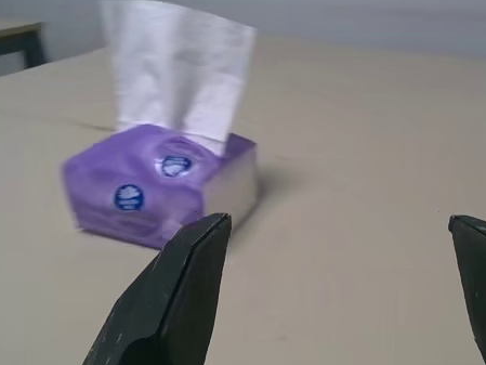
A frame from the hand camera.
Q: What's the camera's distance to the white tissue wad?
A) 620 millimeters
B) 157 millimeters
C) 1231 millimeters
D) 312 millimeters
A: D)
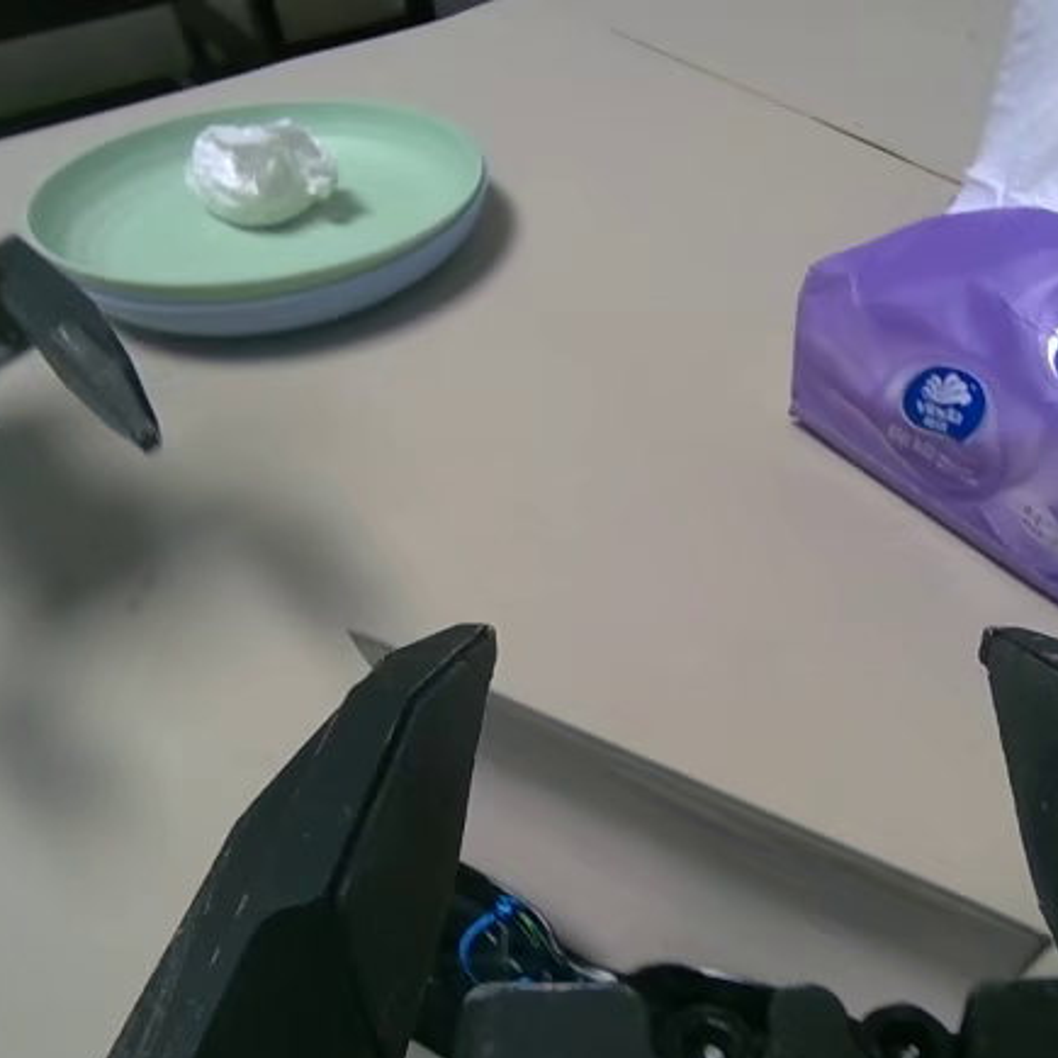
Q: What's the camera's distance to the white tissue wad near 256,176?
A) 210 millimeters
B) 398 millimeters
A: B)
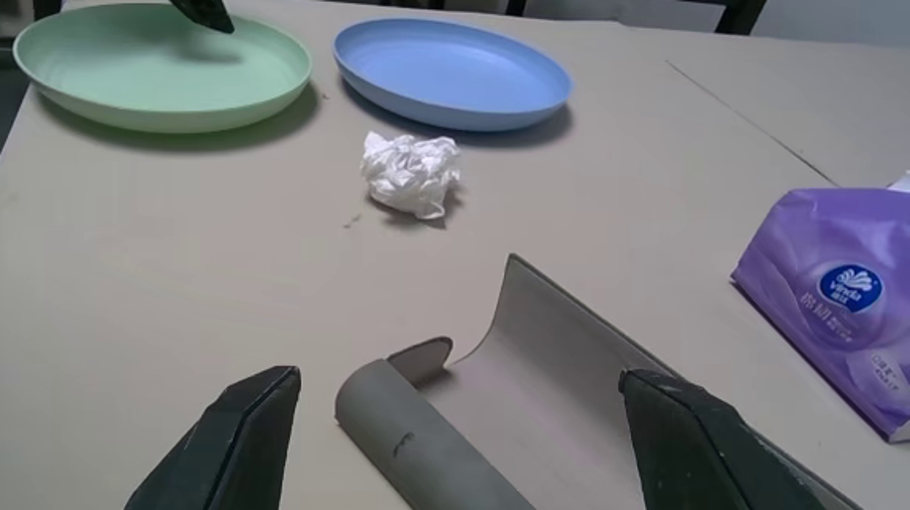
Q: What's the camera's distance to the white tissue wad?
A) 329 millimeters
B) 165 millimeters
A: A)
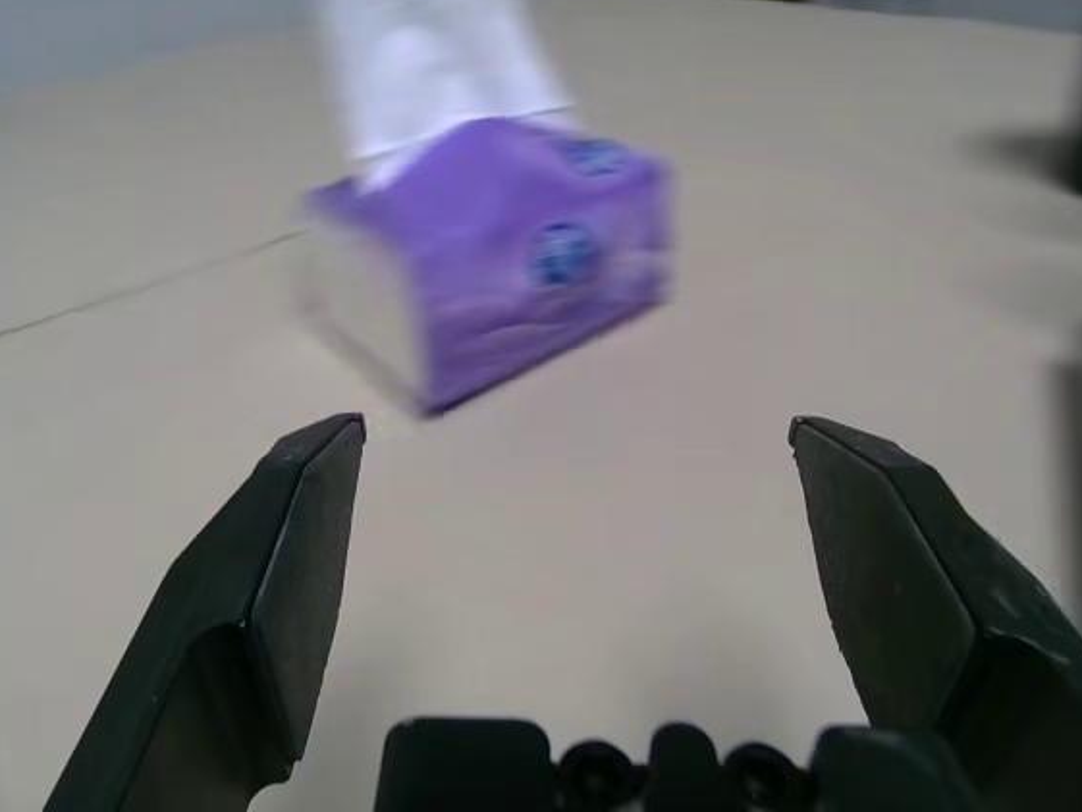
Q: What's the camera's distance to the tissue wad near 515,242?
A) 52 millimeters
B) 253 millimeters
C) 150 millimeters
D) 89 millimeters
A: B)
